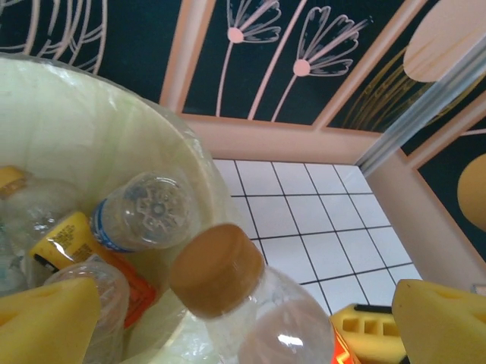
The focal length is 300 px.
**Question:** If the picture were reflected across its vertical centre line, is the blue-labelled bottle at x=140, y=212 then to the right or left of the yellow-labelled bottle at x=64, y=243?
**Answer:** Left.

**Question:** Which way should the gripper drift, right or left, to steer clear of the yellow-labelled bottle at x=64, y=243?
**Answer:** Right.

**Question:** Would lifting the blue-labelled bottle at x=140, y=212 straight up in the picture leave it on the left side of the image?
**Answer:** Yes.

